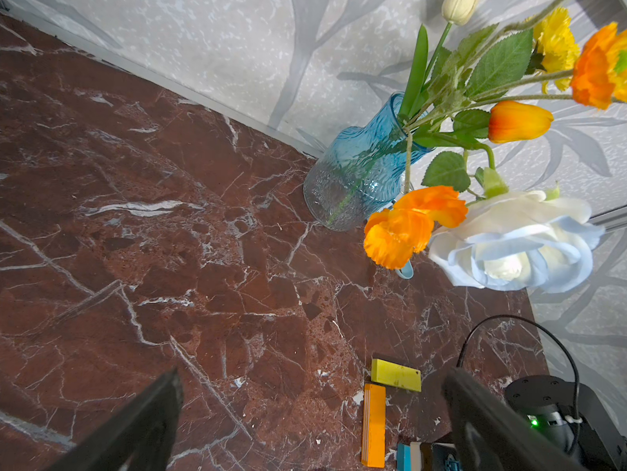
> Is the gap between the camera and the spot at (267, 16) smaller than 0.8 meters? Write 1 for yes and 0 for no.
1
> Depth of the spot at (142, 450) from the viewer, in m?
0.079
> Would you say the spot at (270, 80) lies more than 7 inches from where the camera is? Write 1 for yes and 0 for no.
1
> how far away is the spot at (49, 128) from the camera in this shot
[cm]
30.6
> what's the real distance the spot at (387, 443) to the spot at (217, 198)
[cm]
40.4
